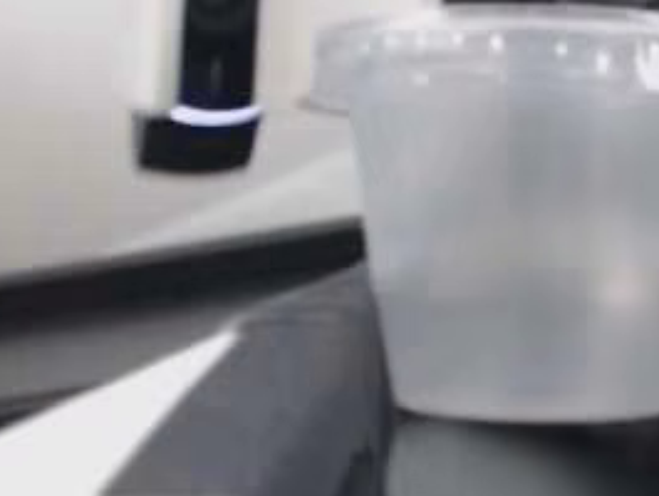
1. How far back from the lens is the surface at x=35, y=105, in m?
0.941m
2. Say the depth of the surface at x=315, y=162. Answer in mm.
965mm
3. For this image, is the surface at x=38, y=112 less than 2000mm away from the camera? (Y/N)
Y
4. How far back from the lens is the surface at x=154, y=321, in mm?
801mm
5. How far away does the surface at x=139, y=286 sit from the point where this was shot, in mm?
848mm
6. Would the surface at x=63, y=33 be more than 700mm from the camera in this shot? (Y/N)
Y
